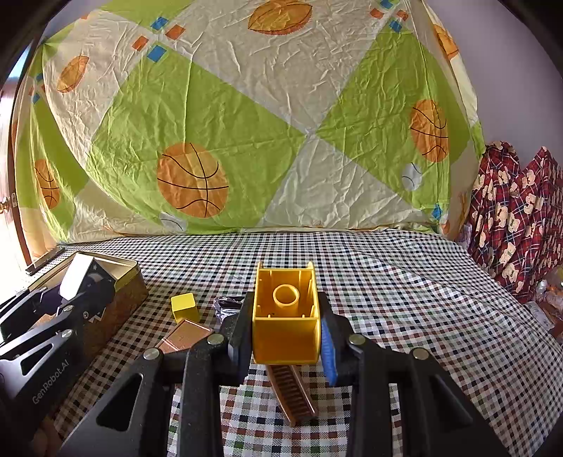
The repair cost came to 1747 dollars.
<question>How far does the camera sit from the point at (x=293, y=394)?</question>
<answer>136 millimeters.</answer>
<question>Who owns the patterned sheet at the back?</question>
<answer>Can't tell from the photo.</answer>
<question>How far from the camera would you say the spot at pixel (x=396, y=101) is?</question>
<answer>I'd estimate 354 millimeters.</answer>
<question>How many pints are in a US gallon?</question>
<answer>There are 8 US pints in a US gallon.</answer>
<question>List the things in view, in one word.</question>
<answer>Gripper, block, cloth, box, sheet</answer>
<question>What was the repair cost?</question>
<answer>The repair cost was 1747 dollars.</answer>
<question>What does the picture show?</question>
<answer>Black gripper jaws hold a yellow block-like object above a checked cloth with a box and other small items on it, in front of a green and cream sheet with basketballs.</answer>
